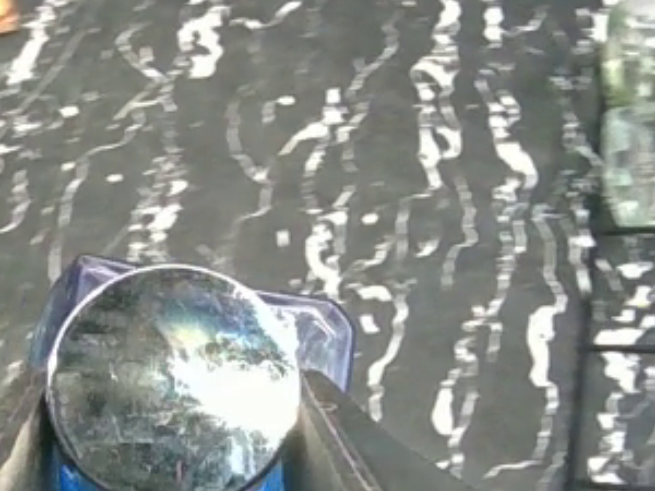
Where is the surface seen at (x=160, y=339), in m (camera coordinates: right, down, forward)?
(-0.023, 0.013, 0.129)

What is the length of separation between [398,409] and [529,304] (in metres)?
0.119

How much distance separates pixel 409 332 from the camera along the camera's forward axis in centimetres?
55.8

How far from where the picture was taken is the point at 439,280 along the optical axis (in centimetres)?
58.2

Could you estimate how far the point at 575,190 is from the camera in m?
0.652

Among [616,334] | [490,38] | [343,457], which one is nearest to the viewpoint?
[343,457]

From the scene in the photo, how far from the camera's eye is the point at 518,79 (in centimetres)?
67.5

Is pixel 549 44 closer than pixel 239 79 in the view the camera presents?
No

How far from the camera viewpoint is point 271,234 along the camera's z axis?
0.551m

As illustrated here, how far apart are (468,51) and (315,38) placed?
11.3 centimetres

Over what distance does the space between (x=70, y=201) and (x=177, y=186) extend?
6.4 cm

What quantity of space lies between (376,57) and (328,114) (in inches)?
2.45

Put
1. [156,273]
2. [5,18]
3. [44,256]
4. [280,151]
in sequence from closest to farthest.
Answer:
[156,273]
[44,256]
[5,18]
[280,151]

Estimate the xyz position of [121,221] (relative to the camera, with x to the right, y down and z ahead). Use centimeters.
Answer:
(-11.5, -1.3, 51.7)

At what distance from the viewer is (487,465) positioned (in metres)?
0.542

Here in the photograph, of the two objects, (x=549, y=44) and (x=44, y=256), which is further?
(x=549, y=44)

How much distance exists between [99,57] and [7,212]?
0.390ft

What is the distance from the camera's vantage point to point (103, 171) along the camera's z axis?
1.724ft

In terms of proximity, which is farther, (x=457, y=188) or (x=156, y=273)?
(x=457, y=188)

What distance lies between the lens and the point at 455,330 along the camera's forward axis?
571 mm

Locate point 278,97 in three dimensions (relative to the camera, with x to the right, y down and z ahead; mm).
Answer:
(-32, -92, 594)

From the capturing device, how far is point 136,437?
0.123m

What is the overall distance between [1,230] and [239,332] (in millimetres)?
392
